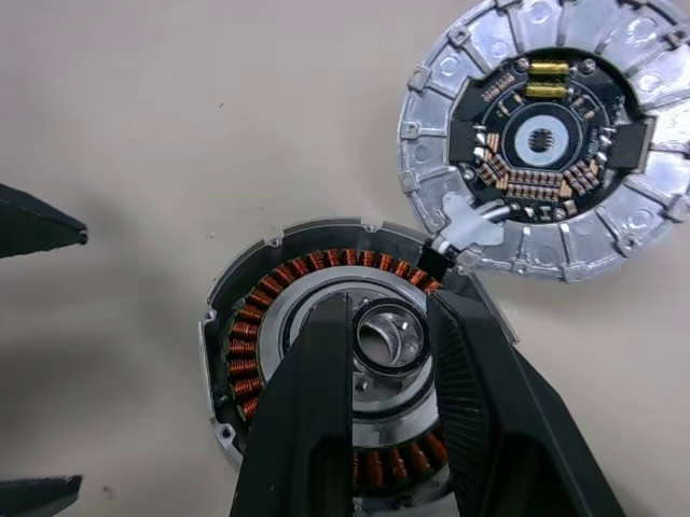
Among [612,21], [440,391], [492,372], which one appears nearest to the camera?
[492,372]

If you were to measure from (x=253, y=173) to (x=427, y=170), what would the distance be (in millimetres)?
90

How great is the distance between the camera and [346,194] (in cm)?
20.0

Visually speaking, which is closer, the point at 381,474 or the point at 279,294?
the point at 381,474

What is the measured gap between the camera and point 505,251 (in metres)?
0.142

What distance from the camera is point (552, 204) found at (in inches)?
5.44

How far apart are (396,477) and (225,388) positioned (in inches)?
1.91

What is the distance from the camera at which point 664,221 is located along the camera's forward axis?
0.126 m

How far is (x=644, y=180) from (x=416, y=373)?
0.292 feet

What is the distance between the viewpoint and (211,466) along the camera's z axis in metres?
0.120

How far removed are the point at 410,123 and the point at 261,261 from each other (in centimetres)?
6.7

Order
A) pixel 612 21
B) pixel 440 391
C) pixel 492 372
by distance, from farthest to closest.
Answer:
pixel 612 21, pixel 440 391, pixel 492 372

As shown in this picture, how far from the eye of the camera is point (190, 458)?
0.121 meters

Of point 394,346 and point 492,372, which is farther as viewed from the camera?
point 394,346

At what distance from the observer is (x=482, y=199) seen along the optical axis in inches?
5.67

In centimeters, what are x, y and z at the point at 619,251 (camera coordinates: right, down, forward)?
(8.6, -0.2, 13.1)

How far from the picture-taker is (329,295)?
0.440 feet

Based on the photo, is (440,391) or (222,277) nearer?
(440,391)

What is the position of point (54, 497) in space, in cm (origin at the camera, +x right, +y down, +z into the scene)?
(-5.6, 4.6, 8.2)

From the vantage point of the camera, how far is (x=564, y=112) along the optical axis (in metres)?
0.132

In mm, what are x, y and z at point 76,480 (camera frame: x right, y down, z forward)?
(-54, 45, 86)

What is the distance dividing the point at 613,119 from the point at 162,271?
6.32 inches

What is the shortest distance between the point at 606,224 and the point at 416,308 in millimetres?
64
